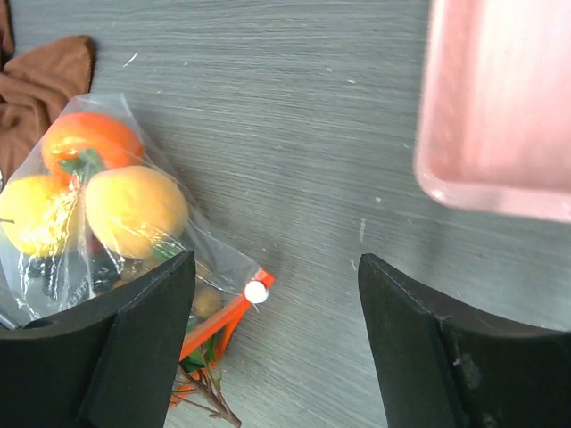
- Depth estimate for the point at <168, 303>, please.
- Depth: 115 mm.
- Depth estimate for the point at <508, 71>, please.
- Depth: 213 mm.
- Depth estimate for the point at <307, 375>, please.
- Depth: 278 mm.
